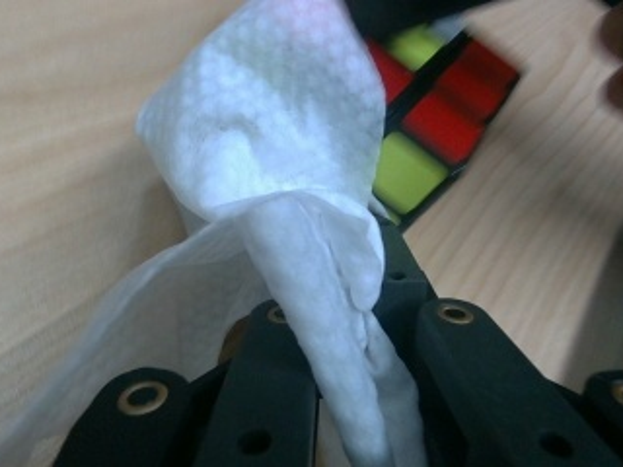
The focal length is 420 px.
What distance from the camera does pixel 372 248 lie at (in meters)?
0.079

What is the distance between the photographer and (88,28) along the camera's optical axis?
14.4cm

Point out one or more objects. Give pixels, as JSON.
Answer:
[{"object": "twisted white wipe", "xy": [283, 176]}, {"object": "colourful puzzle cube", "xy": [423, 127]}]

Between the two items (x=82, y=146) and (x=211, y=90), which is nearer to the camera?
(x=211, y=90)

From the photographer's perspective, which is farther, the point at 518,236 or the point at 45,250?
the point at 518,236

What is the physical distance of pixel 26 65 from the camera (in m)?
0.128

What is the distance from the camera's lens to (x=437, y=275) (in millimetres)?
143

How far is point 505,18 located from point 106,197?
260 millimetres

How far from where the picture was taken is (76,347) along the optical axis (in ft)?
0.288

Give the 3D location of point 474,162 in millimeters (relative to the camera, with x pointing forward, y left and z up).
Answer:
(180, -69, 30)

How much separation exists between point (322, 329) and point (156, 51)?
0.422 feet

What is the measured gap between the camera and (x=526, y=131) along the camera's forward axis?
206mm

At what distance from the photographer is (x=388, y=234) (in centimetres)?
9.3

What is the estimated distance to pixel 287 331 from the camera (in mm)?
73

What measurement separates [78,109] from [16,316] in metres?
0.065

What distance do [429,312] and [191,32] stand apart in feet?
0.465

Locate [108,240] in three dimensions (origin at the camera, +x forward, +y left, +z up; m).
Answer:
(0.110, 0.054, -0.002)

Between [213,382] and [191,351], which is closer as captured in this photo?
[213,382]
